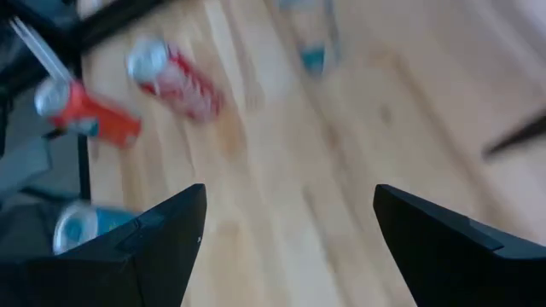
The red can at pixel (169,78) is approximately 5.4 cm in width.
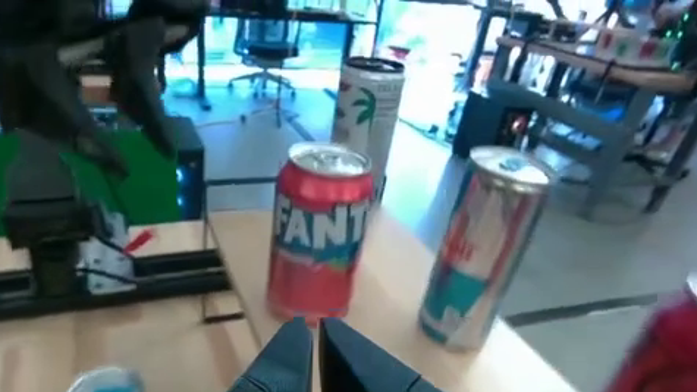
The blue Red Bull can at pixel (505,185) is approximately 4.7 cm in width.
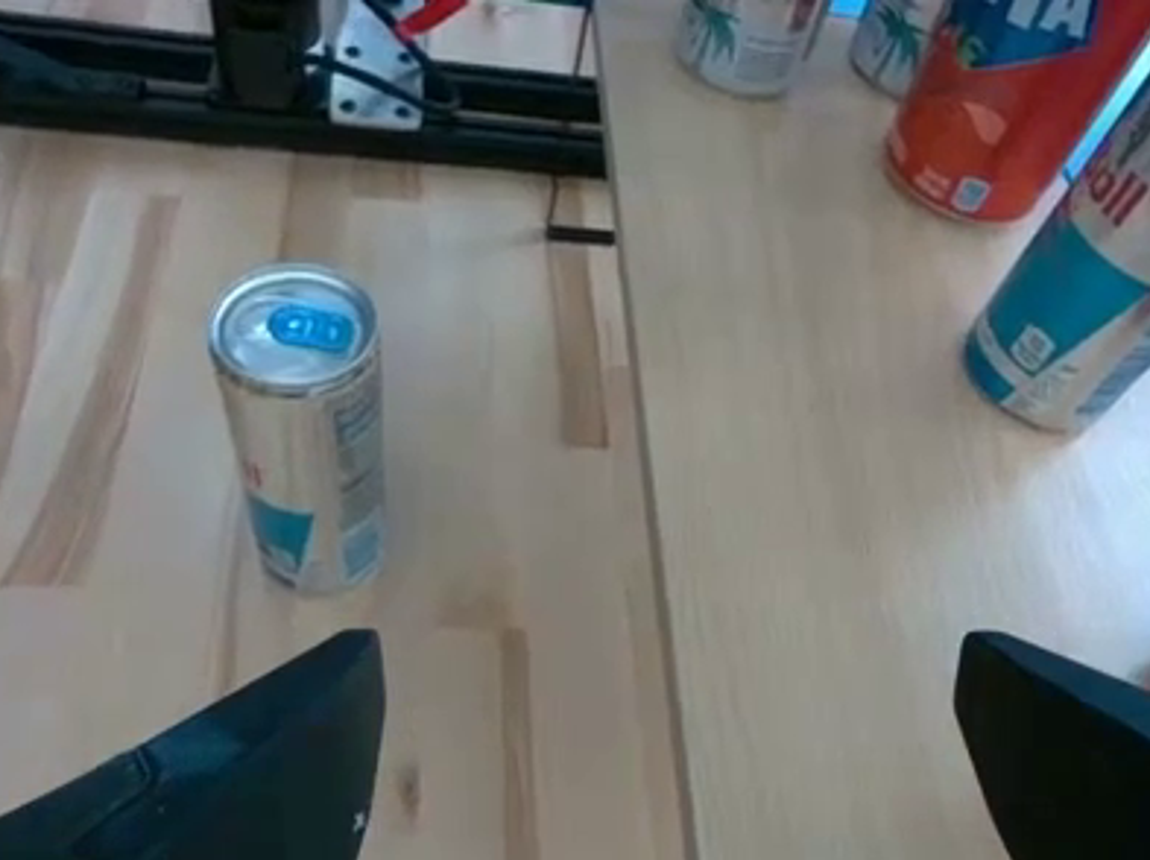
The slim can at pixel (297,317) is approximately 4.7 cm in width.
